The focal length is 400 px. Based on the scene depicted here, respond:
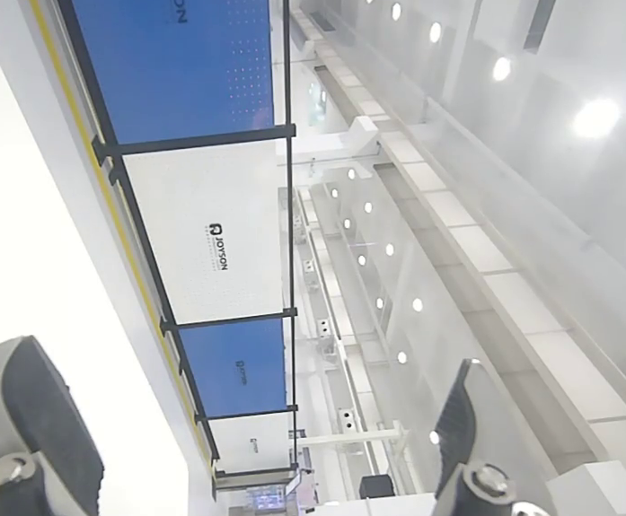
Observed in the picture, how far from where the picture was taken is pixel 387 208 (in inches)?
227.46

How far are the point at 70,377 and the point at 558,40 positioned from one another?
4484 millimetres

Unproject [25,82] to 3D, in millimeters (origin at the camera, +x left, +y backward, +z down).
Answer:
(1132, -1511, -678)

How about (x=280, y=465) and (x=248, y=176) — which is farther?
(x=280, y=465)

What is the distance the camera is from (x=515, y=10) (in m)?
4.244

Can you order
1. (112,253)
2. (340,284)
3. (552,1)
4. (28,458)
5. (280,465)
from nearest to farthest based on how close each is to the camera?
(28,458)
(112,253)
(280,465)
(552,1)
(340,284)

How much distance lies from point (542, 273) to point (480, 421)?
4466mm

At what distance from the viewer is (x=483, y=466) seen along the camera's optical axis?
82mm

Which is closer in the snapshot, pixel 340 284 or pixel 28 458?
pixel 28 458

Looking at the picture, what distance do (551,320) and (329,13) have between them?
636.9 centimetres

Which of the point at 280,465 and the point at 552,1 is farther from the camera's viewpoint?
the point at 552,1

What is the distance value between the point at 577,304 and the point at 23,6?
4239 millimetres

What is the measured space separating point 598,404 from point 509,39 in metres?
3.230

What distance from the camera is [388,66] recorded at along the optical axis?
20.512ft

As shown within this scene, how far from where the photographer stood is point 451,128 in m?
5.180

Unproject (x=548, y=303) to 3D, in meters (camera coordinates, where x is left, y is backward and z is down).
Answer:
(-2.019, -3.932, 0.466)

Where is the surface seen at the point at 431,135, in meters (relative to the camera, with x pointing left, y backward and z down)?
(-1.354, -5.495, -1.404)

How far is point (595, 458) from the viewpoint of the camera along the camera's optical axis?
10.737ft

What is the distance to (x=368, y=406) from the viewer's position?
4831 mm

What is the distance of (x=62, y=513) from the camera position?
0.193 feet

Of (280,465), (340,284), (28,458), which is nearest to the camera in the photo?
(28,458)

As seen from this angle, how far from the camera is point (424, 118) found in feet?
18.437

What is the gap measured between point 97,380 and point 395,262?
5289 mm
